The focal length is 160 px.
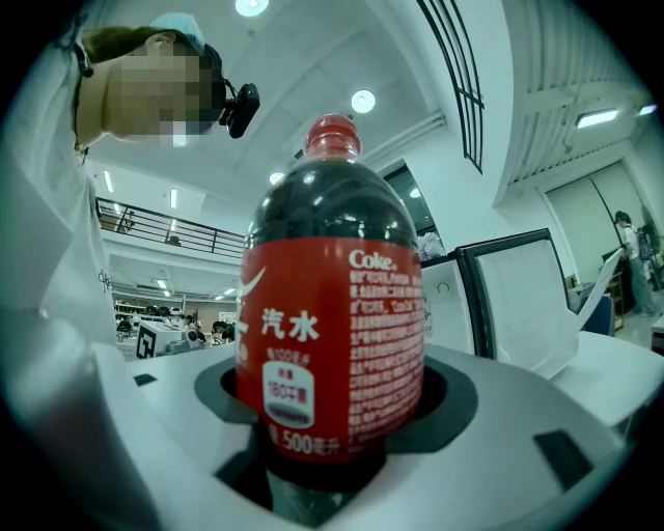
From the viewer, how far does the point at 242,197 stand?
14.118 feet

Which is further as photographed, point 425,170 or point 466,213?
point 425,170

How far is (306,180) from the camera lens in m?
0.07

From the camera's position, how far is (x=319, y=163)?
7.2 centimetres

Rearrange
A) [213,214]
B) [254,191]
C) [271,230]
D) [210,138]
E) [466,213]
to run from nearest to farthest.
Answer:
[271,230] < [466,213] < [210,138] < [213,214] < [254,191]

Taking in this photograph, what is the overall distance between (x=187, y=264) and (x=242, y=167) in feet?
9.68

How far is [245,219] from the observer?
451.8cm

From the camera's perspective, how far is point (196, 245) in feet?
11.01

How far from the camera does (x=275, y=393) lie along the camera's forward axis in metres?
0.04

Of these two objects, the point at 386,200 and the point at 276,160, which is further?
the point at 276,160

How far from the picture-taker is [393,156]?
353.5 centimetres

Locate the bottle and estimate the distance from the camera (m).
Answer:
(332, 312), 0.048 m

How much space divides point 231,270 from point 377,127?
530.7cm

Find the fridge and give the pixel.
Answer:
(519,302)

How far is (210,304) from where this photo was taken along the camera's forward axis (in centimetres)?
432.1

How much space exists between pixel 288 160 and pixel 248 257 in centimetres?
485.7

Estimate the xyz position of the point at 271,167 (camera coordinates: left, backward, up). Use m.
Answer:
(1.741, -3.891, 2.651)

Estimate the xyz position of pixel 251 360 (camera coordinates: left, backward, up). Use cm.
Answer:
(3.0, -4.9, -3.7)

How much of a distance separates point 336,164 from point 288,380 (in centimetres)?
9.3
